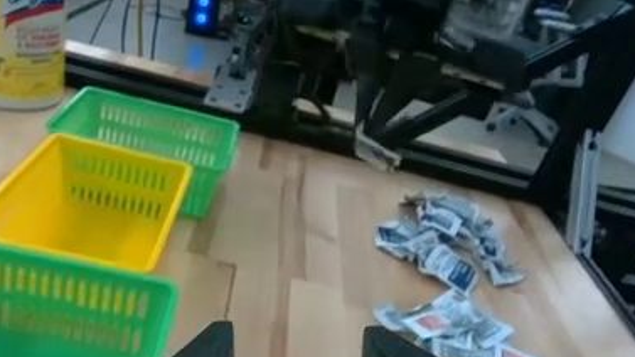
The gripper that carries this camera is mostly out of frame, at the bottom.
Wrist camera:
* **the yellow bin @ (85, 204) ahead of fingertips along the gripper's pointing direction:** 33.8cm
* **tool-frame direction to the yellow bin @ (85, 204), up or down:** down
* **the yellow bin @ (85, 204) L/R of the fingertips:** left
